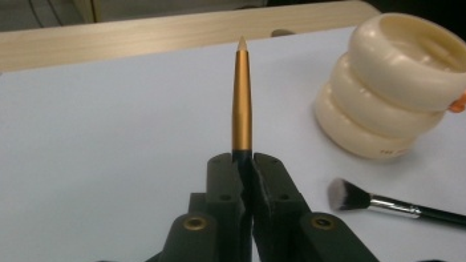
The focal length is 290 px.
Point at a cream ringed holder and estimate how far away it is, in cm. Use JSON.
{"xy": [394, 93], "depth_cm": 21.6}
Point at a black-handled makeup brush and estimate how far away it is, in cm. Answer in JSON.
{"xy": [398, 205], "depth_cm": 23.8}
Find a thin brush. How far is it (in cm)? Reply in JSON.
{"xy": [240, 100], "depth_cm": 8.9}
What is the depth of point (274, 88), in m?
0.315
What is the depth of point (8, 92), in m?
0.248
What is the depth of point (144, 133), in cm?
24.9
